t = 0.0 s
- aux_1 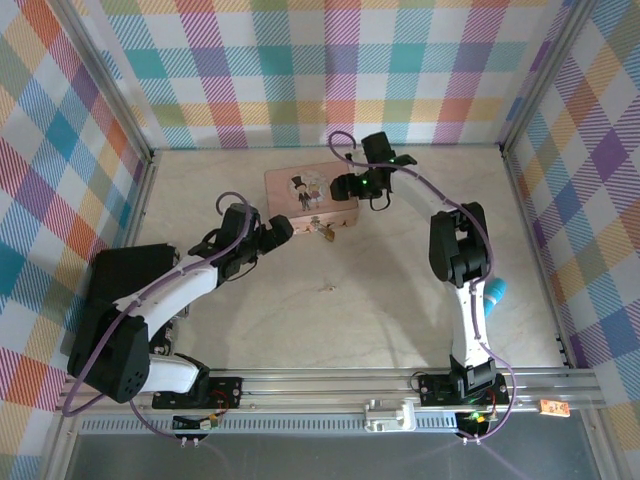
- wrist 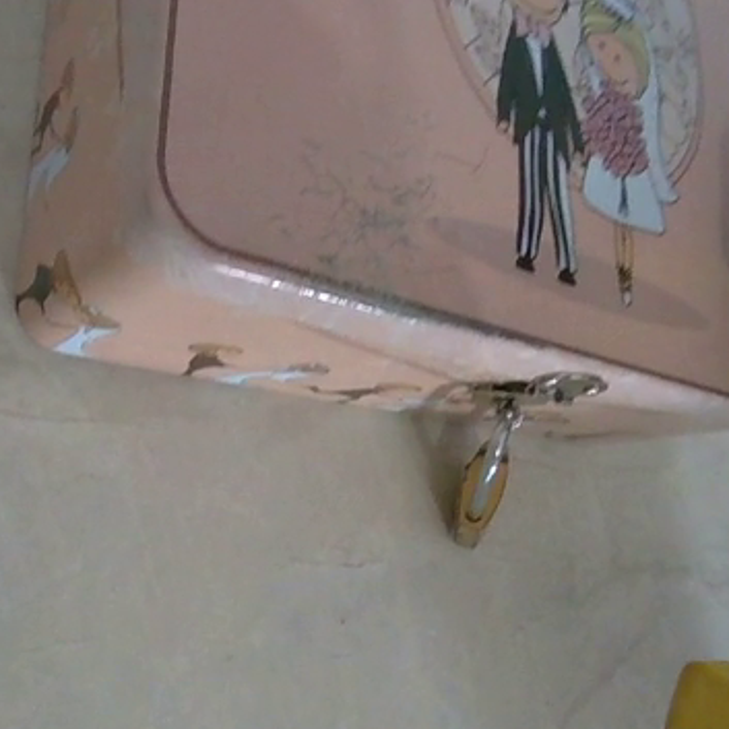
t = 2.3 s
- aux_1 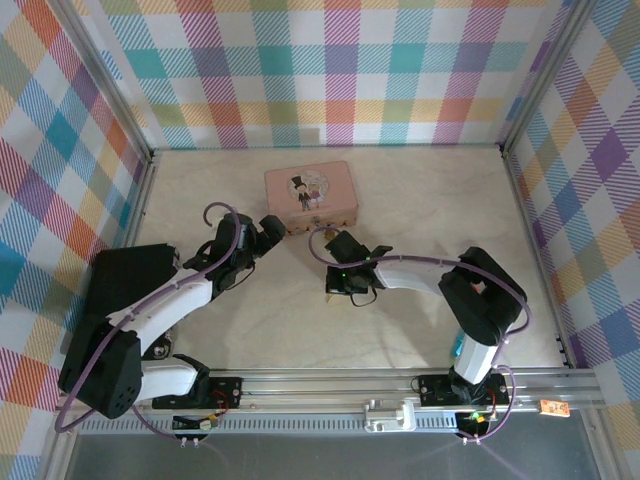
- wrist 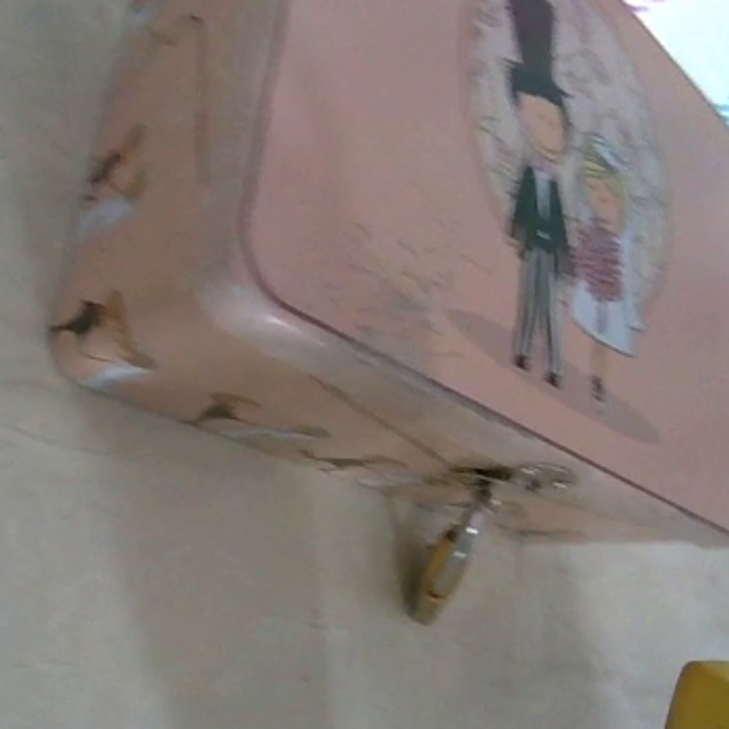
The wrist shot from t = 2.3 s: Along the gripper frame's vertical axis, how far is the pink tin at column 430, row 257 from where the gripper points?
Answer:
1.9 cm up.
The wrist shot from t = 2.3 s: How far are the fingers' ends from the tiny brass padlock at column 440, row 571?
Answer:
Approx. 18.7 cm.
